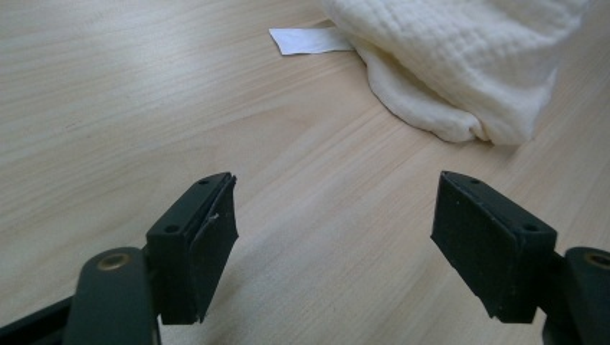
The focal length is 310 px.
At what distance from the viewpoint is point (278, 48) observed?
210 millimetres

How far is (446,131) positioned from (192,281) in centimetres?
17.0

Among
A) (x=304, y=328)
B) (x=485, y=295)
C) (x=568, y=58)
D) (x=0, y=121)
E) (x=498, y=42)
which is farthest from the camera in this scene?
(x=568, y=58)

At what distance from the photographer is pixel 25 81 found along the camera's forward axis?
0.161 m

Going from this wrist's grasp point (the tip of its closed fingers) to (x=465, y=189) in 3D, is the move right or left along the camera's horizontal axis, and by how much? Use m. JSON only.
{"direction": "right", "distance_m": 0.034}

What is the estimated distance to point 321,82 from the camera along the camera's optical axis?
19.8 cm

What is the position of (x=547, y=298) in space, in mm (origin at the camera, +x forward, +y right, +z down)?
(65, 51, 26)

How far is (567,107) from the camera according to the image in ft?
0.750

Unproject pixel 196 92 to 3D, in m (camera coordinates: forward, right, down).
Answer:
(0.176, -0.061, -0.045)

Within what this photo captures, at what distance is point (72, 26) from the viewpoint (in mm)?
189

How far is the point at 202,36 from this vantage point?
0.669 feet

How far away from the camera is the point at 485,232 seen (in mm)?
74

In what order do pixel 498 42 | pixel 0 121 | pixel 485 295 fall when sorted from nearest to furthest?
pixel 485 295, pixel 0 121, pixel 498 42

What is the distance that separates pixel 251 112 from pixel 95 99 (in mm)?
80

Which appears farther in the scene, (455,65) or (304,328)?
(455,65)

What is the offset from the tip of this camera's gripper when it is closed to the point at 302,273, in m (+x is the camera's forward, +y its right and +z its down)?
(0.017, -0.011, 0.035)

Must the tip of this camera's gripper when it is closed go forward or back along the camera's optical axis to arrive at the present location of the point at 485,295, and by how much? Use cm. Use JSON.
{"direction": "back", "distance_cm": 3.8}

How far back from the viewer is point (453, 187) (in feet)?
0.286

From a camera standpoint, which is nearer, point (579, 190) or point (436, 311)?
point (436, 311)

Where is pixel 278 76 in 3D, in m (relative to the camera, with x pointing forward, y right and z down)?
(0.194, -0.017, -0.060)

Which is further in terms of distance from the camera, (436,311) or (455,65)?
(455,65)

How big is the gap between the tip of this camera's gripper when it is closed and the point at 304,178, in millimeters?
44

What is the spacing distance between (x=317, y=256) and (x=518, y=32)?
0.160 m

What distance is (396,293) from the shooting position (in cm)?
13.2

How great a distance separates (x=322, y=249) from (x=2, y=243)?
0.125 m

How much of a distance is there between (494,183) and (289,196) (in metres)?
0.117

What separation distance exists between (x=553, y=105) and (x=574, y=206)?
0.089 meters
